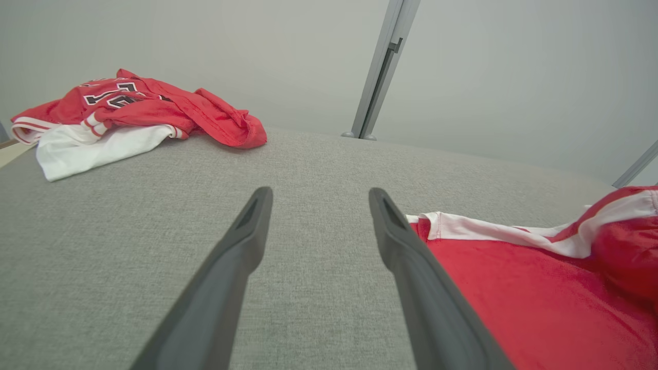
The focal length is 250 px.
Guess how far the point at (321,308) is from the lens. 179 mm
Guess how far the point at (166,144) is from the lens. 307 mm
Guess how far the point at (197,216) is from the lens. 223 mm
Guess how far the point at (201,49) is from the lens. 571 mm
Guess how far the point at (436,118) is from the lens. 723 mm
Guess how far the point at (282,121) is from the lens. 692 mm
